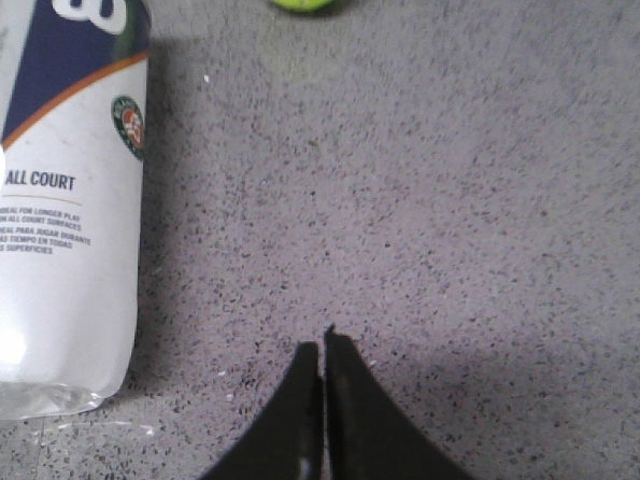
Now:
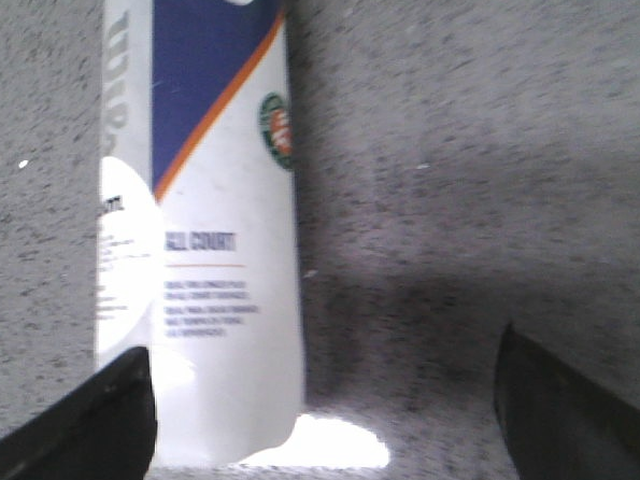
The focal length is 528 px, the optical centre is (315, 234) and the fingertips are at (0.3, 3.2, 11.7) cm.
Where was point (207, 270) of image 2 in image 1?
[42, 201]
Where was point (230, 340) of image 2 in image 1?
[56, 259]
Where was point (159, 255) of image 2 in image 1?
out of view
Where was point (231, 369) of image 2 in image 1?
[54, 286]
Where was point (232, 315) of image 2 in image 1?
[62, 240]
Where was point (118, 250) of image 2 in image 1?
out of view
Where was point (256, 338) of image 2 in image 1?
[84, 264]
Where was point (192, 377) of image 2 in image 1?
[10, 284]
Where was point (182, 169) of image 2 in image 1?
[33, 126]
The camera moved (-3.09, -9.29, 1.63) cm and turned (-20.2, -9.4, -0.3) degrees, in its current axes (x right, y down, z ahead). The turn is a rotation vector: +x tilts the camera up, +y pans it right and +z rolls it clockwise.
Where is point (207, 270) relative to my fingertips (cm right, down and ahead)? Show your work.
In image 1: (42, 201)
Lens distortion: small
Corrected for the turn = (42, 201) rotated by (20.2, 9.4, 0.3) degrees = (127, 9)
Parallax in y = 9 − 270 = -261 px
Pixels from centre = 9 − 234 = -225 px
Depth = (focal length × move down − pixels from centre × move ahead) ÷ parallax = (528 × (-9.29) − (-225) × 1.63) ÷ (-261) = (-4905.12 − (-366.75)) ÷ (-261) = -4538.37 ÷ (-261) = 17.4 cm
Right of the camera = (x − centre x) × depth ÷ focal length = (207 − 315) × 17.4 ÷ 528 = -3.6 cm
Down from the camera = (y − centre y) × depth ÷ focal length = (270 − 234) × 17.4 ÷ 528 = 1.2 cm
From the fingertips = (right, down, depth) − fingertips = (-3.6, 1.2, 17.4) − (0.3, 3.2, 11.7) = (-3.9, -2.0, 5.7) cm
Between the fingers? no
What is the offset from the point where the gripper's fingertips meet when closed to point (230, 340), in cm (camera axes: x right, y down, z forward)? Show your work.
In image 1: (56, 259)
Lens distortion: small
Corrected for the turn = (56, 259) rotated by (20.2, 9.4, 0.3) degrees = (148, 71)
Parallax in y = 71 − 340 = -269 px
Pixels from centre = 71 − 234 = -163 px
Depth = (focal length × move down − pixels from centre × move ahead) ÷ parallax = (528 × (-9.29) − (-163) × 1.63) ÷ (-269) = (-4905.12 − (-265.69)) ÷ (-269) = -4639.43 ÷ (-269) = 17.2 cm
Right of the camera = (x − centre x) × depth ÷ focal length = (230 − 315) × 17.2 ÷ 528 = -2.8 cm
Down from the camera = (y − centre y) × depth ÷ focal length = (340 − 234) × 17.2 ÷ 528 = 3.5 cm
From the fingertips = (right, down, depth) − fingertips = (-2.8, 3.5, 17.2) − (0.3, 3.2, 11.7) = (-3.1, 0.3, 5.5) cm
Between the fingers? no
